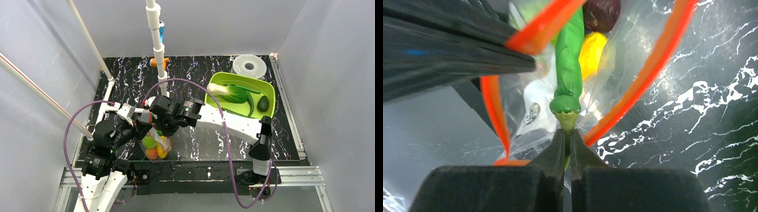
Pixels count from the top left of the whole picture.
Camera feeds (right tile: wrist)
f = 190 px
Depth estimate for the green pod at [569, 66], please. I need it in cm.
About 14.0cm from the camera.

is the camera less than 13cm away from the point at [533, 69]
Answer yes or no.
yes

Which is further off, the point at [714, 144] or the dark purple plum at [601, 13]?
That would be the point at [714, 144].

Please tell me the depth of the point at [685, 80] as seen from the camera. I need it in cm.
About 30.0cm.

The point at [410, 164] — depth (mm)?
Roughly 449mm from the viewpoint.

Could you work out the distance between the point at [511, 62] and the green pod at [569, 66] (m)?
Just about 0.067m.

